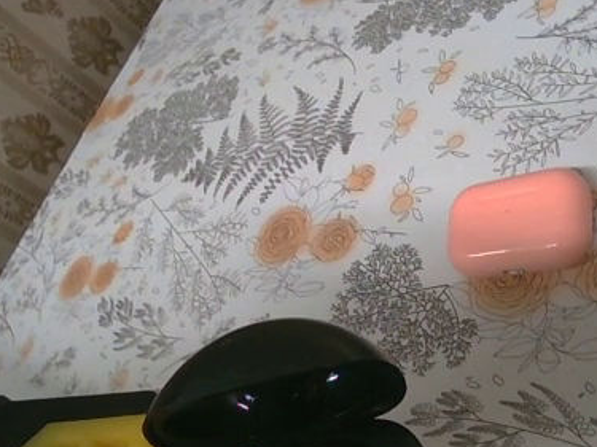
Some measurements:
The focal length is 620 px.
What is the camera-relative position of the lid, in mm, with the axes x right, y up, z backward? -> (-5, -23, -104)
